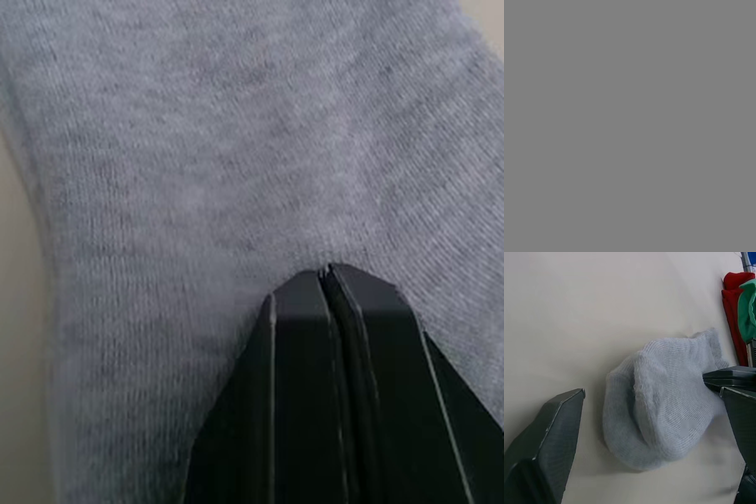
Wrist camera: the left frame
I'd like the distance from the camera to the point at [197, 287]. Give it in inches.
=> 3.7 inches
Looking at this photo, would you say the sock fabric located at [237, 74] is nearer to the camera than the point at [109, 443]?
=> nope
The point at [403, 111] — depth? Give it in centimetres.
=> 10.0 centimetres
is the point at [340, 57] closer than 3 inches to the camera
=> nope
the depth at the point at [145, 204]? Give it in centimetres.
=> 9.6 centimetres
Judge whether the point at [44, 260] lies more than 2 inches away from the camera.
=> yep
